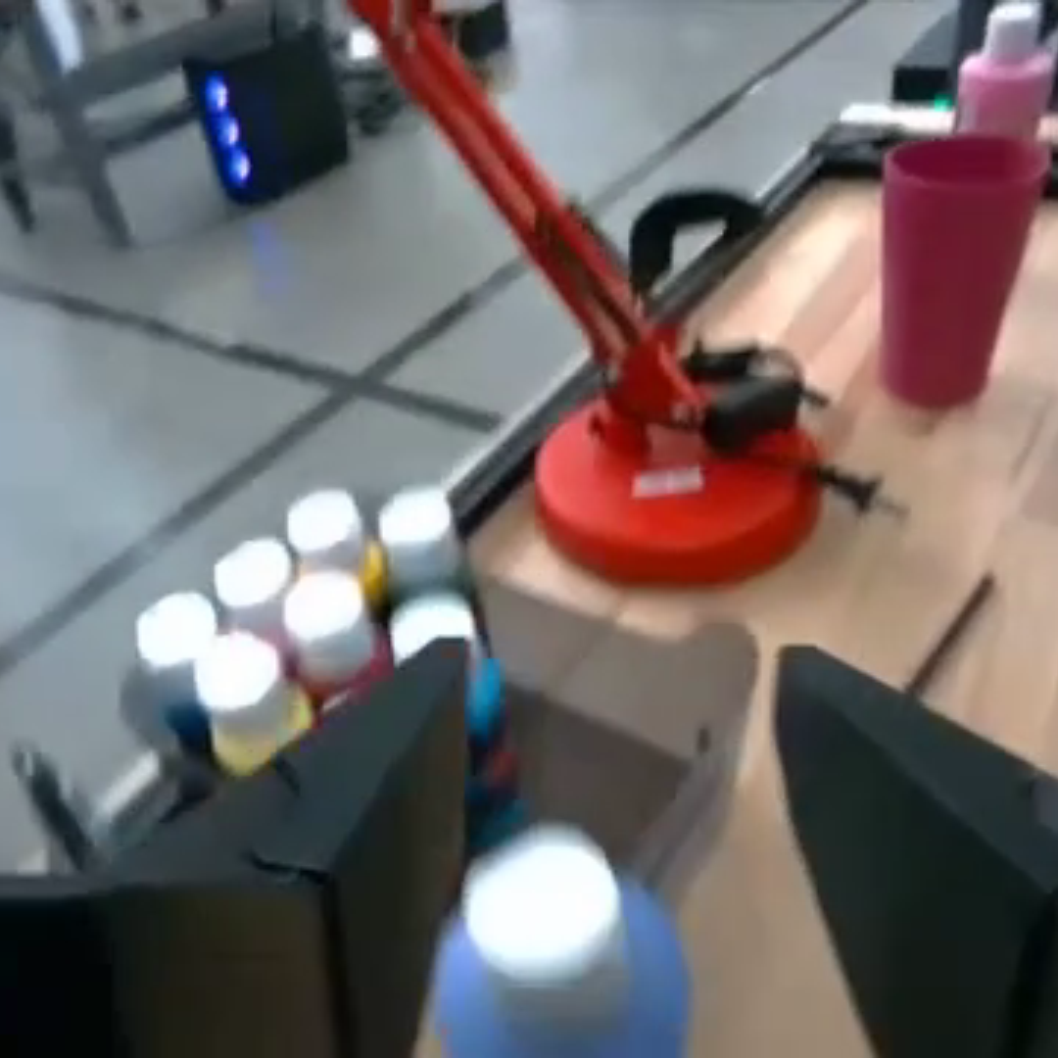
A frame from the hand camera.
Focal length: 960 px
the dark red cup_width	2.6 in
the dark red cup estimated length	5.5 in
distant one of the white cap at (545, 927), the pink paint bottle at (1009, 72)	the pink paint bottle
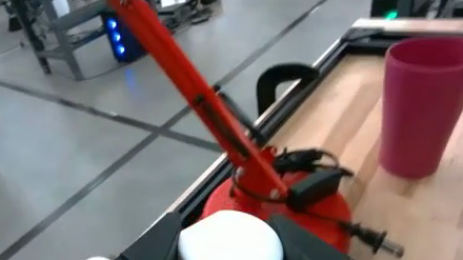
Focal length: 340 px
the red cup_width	2.8 in
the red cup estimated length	5.5 in
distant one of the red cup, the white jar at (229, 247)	the red cup
